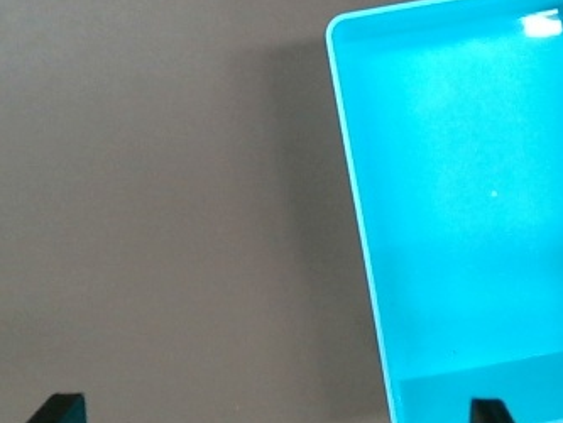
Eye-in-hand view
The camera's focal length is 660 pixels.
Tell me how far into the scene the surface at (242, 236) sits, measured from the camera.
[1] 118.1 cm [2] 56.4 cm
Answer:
[2]
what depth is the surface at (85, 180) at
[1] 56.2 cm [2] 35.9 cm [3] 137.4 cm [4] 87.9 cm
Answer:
[1]
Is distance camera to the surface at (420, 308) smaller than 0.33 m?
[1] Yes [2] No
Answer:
[2]
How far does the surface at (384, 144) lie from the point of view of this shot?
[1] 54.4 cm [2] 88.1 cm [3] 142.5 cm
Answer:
[1]
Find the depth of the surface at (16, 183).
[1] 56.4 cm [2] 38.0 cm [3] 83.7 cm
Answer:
[1]
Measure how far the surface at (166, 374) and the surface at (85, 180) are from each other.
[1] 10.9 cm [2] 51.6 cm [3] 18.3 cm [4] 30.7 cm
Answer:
[3]
